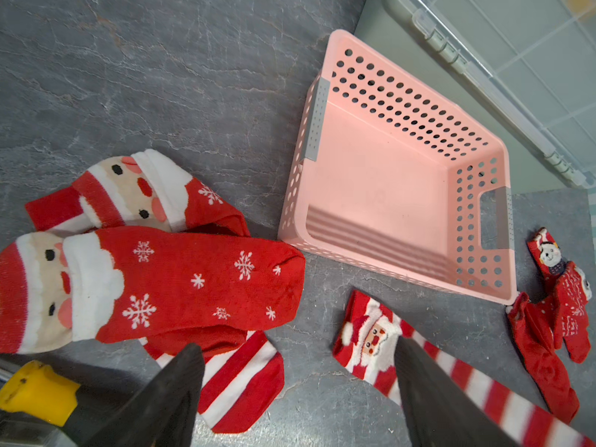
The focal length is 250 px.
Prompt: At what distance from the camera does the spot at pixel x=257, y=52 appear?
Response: 29.8 cm.

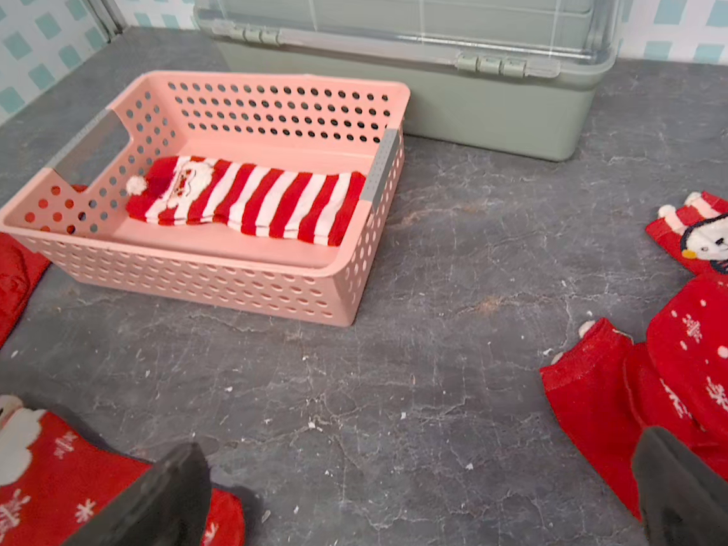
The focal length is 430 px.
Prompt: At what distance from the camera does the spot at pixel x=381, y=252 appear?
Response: 39.0 cm.

